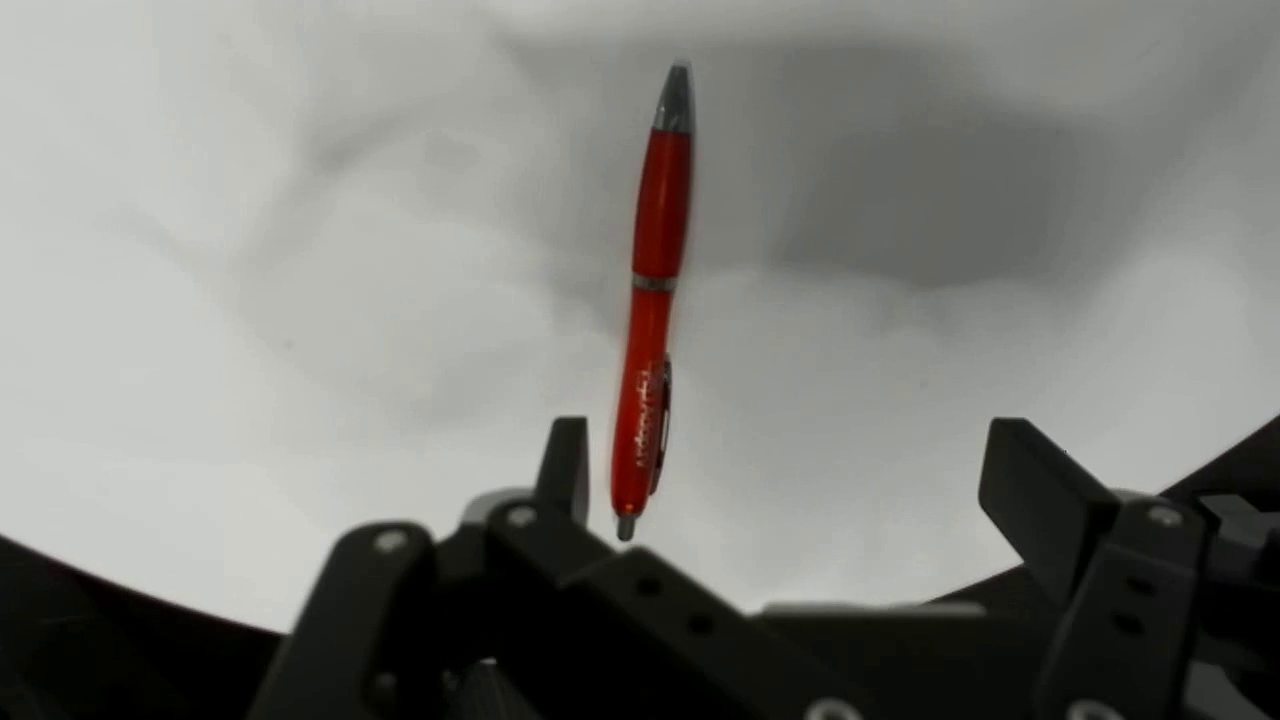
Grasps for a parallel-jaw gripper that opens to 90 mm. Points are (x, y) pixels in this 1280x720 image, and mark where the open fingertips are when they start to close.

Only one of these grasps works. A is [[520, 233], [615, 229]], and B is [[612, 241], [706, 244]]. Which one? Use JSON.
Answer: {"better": "B", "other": "misses"}

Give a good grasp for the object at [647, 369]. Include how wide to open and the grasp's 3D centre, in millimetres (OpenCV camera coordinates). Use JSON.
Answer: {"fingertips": [[592, 248], [714, 288]], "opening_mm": 36, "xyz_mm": [3, -26, 204]}

